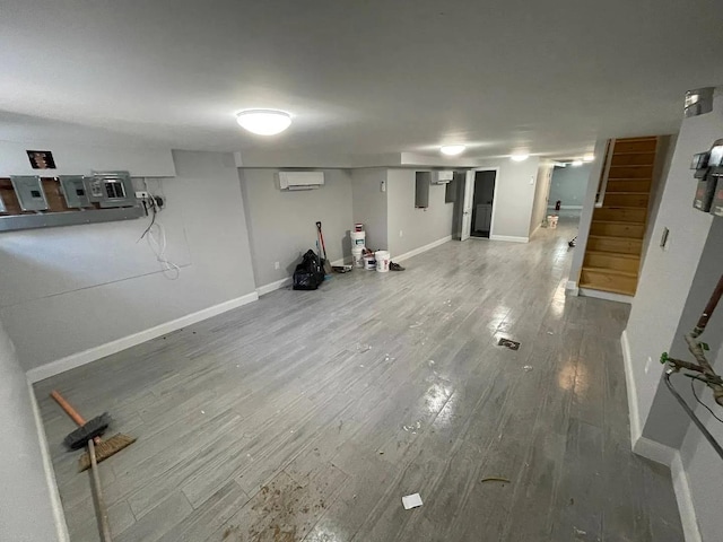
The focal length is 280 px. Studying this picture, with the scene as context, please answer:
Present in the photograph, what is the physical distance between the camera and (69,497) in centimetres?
157

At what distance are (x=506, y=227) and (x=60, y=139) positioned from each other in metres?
7.81

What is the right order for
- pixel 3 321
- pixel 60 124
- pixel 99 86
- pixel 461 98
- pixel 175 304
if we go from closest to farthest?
pixel 99 86 → pixel 461 98 → pixel 60 124 → pixel 3 321 → pixel 175 304

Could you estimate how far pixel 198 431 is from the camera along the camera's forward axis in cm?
196

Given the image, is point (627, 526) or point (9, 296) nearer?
point (627, 526)

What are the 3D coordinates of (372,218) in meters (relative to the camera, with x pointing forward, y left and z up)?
(5.48, -0.21, 1.02)

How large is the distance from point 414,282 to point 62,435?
4.08 metres

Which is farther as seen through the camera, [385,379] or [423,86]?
[385,379]

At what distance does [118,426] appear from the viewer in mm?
2031

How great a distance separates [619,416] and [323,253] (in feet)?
13.9

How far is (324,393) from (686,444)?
2181mm

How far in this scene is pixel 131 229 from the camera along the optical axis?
2916mm

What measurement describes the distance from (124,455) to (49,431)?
72 cm

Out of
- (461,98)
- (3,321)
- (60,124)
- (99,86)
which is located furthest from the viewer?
(3,321)

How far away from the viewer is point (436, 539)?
4.34 ft

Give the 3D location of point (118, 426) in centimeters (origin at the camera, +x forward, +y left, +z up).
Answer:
(203, 174, -111)

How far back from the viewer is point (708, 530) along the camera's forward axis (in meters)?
1.19

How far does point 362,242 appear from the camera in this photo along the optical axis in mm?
5406

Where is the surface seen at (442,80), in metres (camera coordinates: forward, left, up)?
(1.21, -0.35, 0.82)

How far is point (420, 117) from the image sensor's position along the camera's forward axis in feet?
6.40

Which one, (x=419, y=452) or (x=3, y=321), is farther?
(x=3, y=321)

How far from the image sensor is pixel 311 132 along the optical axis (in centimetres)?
238

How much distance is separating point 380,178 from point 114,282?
4.08m
